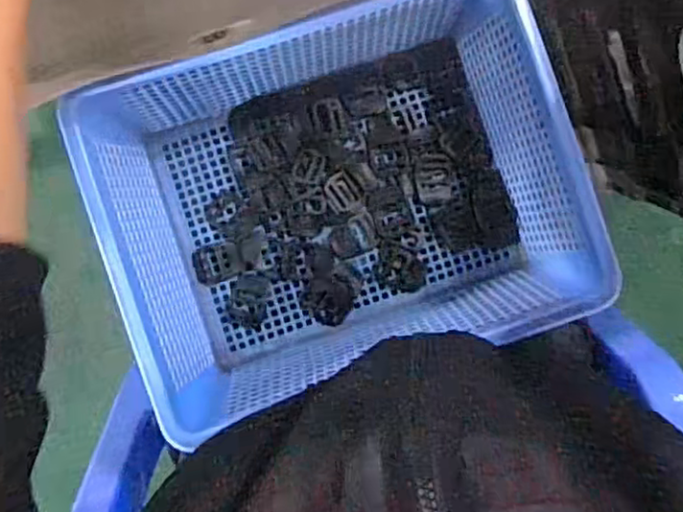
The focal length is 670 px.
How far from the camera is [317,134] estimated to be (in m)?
0.506

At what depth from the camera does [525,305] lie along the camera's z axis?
0.450 metres

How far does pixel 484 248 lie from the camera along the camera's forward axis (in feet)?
1.732

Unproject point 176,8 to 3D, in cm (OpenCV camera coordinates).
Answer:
(-9.2, -13.8, 36.5)

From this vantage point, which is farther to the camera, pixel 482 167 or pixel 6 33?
pixel 482 167

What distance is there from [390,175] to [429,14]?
0.123m

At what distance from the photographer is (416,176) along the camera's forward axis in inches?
20.37

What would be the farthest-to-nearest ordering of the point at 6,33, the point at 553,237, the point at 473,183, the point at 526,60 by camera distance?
the point at 473,183
the point at 553,237
the point at 526,60
the point at 6,33

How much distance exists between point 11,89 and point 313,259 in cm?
26.8

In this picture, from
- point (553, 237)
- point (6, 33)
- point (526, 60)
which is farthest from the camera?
point (553, 237)

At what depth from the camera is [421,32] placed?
19.04 inches

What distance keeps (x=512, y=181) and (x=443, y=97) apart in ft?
0.282

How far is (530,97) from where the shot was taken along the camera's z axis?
440 millimetres

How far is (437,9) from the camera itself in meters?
0.463

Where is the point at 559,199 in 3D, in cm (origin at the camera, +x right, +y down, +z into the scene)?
(14.8, -3.8, 45.2)

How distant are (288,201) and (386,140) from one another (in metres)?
0.089

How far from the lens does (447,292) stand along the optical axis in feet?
1.716

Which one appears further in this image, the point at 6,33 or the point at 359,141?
the point at 359,141

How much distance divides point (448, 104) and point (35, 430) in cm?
36.5

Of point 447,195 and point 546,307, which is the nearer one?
point 546,307

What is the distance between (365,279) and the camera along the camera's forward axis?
52.3 centimetres

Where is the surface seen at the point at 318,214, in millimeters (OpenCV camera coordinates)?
(-17, -33, 514)
